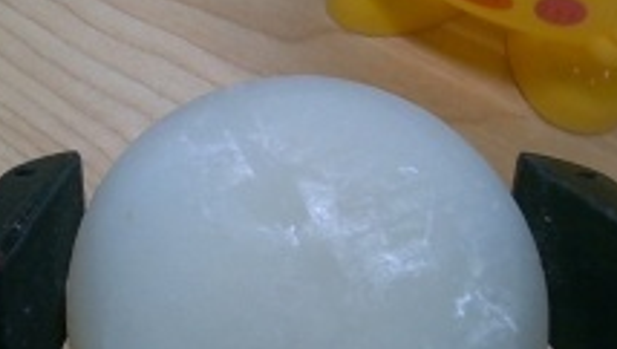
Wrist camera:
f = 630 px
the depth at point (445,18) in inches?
7.2 inches.

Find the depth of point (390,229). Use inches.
3.1 inches.

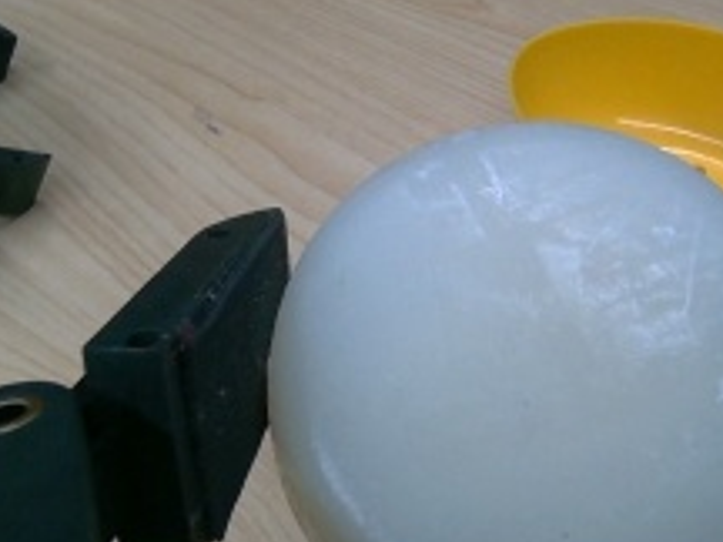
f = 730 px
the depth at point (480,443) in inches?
2.9 inches.

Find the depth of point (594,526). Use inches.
2.7 inches.

